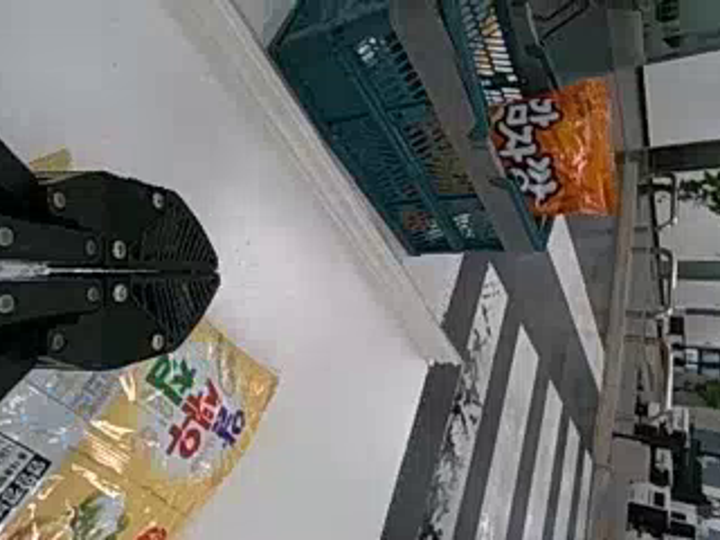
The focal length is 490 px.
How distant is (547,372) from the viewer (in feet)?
12.828

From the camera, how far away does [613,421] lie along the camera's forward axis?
18.828 feet

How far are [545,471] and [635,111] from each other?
22.604 feet

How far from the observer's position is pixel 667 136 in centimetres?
841.3

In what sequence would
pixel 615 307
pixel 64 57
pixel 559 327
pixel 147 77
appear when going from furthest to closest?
1. pixel 615 307
2. pixel 559 327
3. pixel 147 77
4. pixel 64 57

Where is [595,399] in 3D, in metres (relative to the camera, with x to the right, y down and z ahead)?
(2.732, 1.505, 5.598)

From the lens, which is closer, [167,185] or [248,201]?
[167,185]

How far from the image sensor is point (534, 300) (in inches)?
141.20

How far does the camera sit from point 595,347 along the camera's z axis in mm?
5597

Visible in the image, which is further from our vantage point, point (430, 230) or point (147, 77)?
point (430, 230)

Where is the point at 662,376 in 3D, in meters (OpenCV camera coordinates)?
(5.363, 1.897, 8.495)

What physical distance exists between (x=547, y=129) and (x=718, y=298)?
1321.7 centimetres

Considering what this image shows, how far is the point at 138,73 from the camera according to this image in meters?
0.316

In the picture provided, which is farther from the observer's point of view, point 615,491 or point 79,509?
point 615,491

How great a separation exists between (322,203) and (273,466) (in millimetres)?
238

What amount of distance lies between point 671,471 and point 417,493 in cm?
726.5

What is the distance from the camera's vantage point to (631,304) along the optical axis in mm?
6860

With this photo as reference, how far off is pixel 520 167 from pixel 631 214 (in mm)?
7851

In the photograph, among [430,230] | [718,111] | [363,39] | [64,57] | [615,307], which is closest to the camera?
[64,57]

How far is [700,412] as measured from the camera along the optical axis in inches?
433.84

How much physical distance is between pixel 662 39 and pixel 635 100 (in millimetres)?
1048

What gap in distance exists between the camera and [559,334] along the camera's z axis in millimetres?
4226

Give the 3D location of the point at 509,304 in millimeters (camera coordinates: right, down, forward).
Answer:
(970, 226, 3146)
